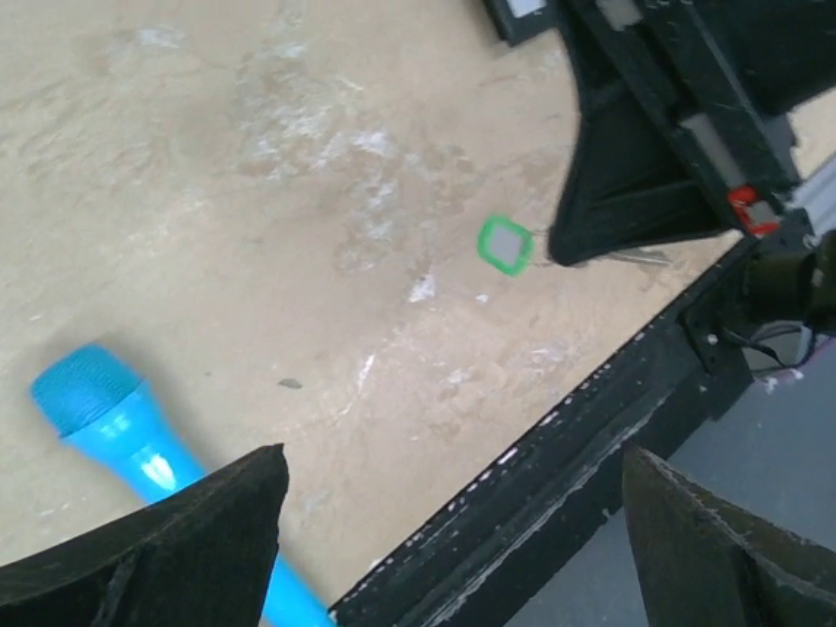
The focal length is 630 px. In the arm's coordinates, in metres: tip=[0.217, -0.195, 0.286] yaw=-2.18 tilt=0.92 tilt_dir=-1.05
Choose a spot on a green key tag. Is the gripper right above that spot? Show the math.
Green key tag: pixel (506, 240)
Where the gripper would land: (253, 379)
Offset right in the picture ≈ 0.180 m
Offset up in the picture ≈ 0.098 m
Picture right, in the arm's axes = (cos(yaw), sin(yaw)) = (cos(-2.18), sin(-2.18)) = (-0.572, -0.820)
Picture up, in the arm's axes = (-sin(yaw), cos(yaw)) = (0.820, -0.572)
Move = offset right × picture right + offset up × picture up = 0.180 × (-0.572, -0.820) + 0.098 × (0.820, -0.572) = (-0.023, -0.204) m
Target = tip + move = (0.217, -0.195) + (-0.023, -0.204) = (0.194, -0.399) m
Distance to move = √((-0.023)² + (-0.204)²) = 0.205 m
Lined up (within 0.02 m)? 0.205 ≥ 0.02, so no
